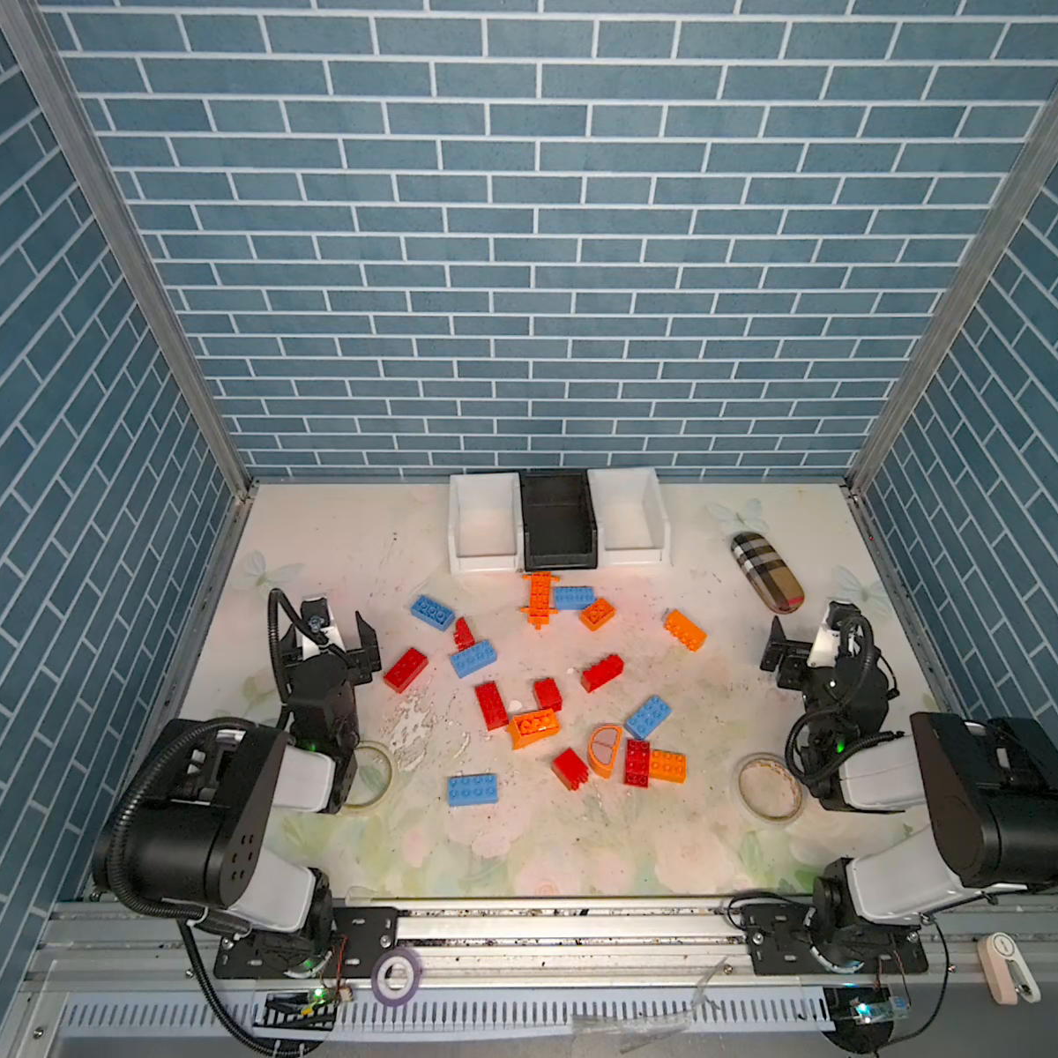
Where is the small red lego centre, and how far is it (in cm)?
(546, 692), 93.4 cm
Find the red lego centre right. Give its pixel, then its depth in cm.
(605, 672), 96.3 cm
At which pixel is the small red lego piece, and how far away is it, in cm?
(465, 638), 98.1 cm
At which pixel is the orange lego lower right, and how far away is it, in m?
(670, 765), 0.870 m
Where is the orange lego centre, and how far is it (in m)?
(525, 729), 0.895 m
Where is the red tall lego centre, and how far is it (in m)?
(490, 703), 0.929 m
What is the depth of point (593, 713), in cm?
94.1
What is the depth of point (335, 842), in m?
0.831
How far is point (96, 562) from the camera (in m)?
0.851
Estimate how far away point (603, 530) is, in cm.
106.3
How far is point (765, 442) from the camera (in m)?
1.209
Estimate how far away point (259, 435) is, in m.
1.190
